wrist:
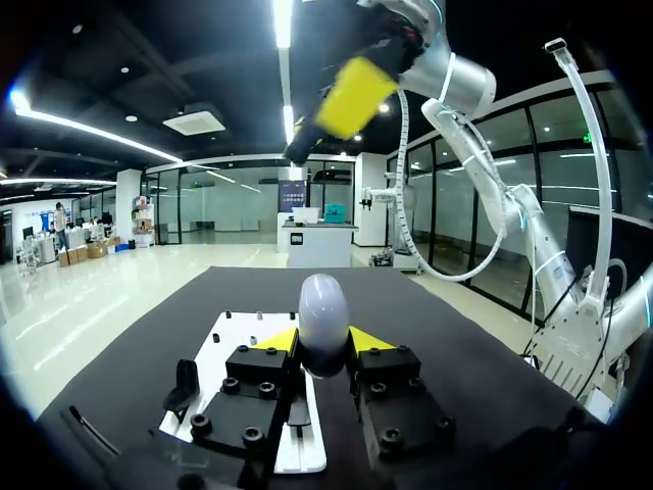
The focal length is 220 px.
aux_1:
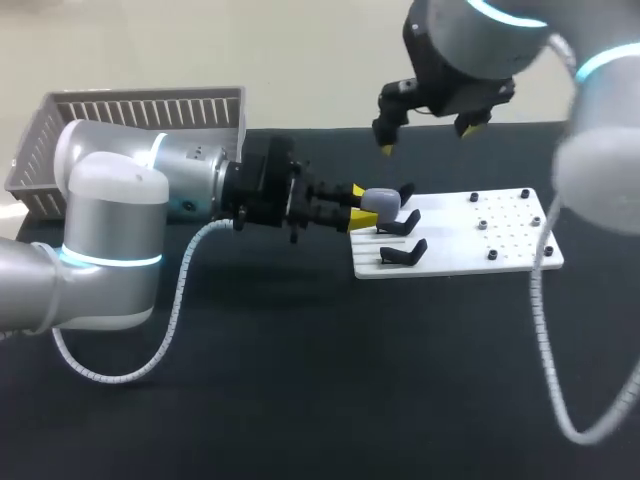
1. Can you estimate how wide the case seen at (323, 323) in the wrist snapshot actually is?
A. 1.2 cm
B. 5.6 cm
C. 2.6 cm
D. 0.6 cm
C. 2.6 cm
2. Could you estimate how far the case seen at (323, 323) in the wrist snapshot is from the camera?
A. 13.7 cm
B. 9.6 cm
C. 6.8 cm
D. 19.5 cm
B. 9.6 cm
